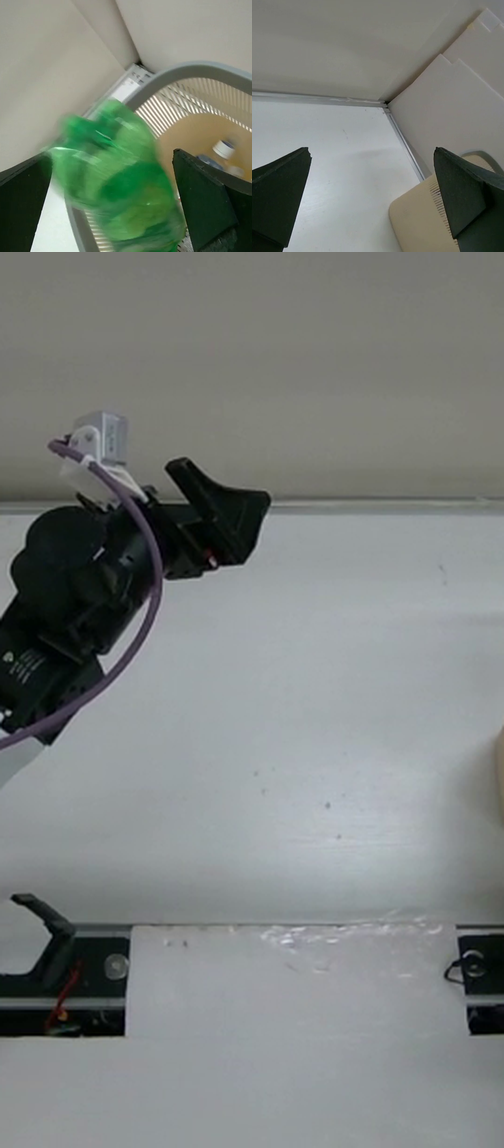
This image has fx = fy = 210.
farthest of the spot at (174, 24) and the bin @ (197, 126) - the spot at (174, 24)
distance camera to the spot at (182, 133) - 0.355 meters
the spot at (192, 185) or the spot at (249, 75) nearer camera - the spot at (192, 185)
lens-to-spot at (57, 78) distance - 0.673 meters
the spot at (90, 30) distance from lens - 0.645 meters
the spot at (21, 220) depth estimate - 0.100 meters
